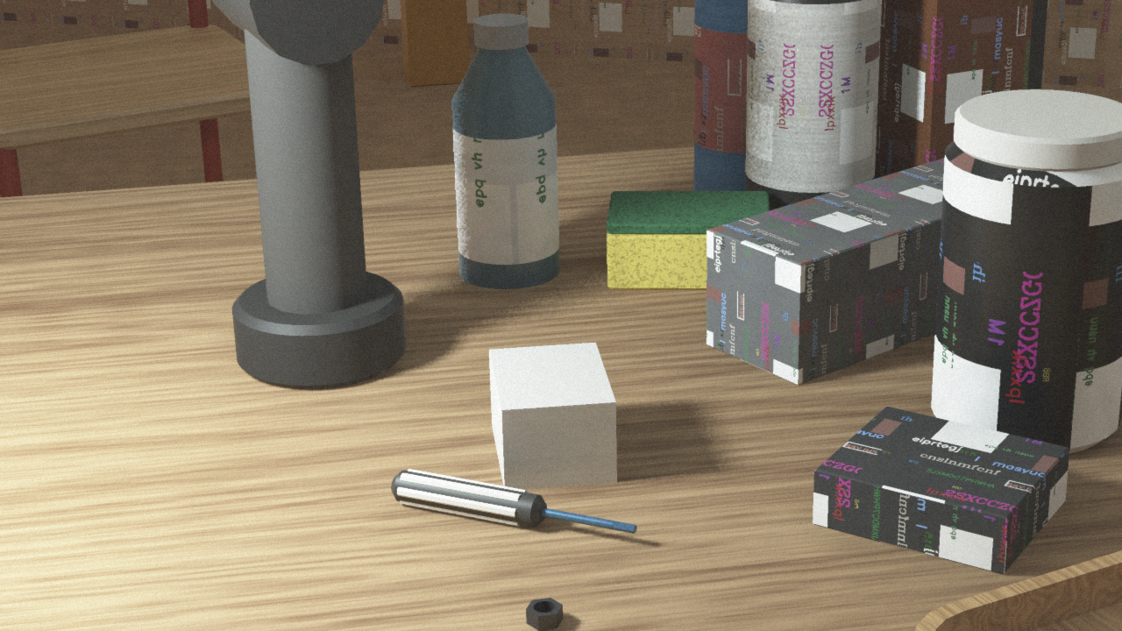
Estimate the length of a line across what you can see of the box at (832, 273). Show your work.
True span ≈ 9.3 cm
Edge pixels: (810, 199), (859, 361)
Apparent span = √((859 - 810)² + (361 - 199)²) = 169 px
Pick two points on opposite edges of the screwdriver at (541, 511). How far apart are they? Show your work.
True span ≈ 11.3 cm
Edge pixels: (392, 484), (636, 529)
Apparent span = √((636 - 392)² + (529 - 484)²) = 248 px
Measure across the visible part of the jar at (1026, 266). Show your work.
True span ≈ 16.0 cm
Edge pixels: (1026, 89), (1026, 437)
Apparent span = 437 - 89 = 348 px
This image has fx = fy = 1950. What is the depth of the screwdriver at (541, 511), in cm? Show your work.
Depth = focal length × true span / apparent span = 1950 × 11.3 / 248 = 88.9 cm
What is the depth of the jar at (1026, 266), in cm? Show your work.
Depth = focal length × true span / apparent span = 1950 × 16.0 / 348 = 89.7 cm
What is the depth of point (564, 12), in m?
4.525
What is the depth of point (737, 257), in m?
0.984
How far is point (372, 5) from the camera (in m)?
0.927
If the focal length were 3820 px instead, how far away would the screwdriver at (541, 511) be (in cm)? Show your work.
Depth = focal length × true span / apparent span = 3820 × 11.3 / 248 = 174.1 cm
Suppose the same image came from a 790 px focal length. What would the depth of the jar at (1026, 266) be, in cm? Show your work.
Depth = focal length × true span / apparent span = 790 × 16.0 / 348 = 36.3 cm
